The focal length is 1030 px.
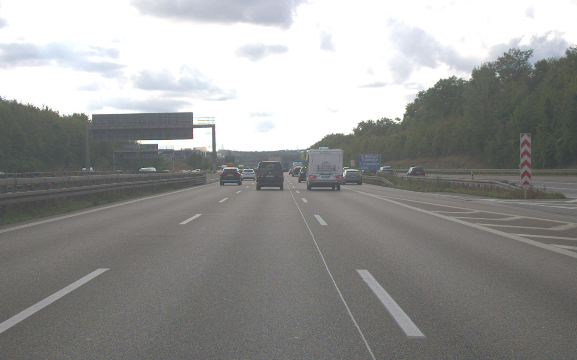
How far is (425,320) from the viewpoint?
1016 centimetres

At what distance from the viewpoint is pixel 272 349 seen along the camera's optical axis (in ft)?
28.3

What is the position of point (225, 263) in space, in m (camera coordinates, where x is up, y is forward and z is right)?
(-1.34, 15.92, -0.94)

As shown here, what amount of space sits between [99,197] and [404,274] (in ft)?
92.9

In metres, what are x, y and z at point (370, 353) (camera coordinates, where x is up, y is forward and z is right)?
(-1.44, 8.44, 0.69)

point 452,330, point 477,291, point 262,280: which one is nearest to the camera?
point 452,330

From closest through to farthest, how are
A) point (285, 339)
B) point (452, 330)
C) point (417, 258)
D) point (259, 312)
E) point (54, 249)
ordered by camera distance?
point (285, 339)
point (452, 330)
point (259, 312)
point (417, 258)
point (54, 249)

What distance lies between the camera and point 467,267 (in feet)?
50.2

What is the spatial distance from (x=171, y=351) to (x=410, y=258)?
30.3 ft

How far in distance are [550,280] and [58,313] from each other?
670cm

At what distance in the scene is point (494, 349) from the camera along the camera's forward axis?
850cm

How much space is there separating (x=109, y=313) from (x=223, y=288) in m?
2.39

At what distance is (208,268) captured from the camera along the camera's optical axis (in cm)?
1531

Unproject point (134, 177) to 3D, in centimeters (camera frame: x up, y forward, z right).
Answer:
(-8, 5452, -806)

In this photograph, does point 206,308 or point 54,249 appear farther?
point 54,249

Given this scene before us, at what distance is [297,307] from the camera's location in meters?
11.0

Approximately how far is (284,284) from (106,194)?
1148 inches

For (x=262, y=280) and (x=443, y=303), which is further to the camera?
(x=262, y=280)

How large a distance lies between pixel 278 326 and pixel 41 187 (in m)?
27.5

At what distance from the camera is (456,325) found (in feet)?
32.2

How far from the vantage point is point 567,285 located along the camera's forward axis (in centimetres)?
1335

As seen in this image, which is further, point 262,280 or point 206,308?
point 262,280

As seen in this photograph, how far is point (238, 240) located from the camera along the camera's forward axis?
2047cm
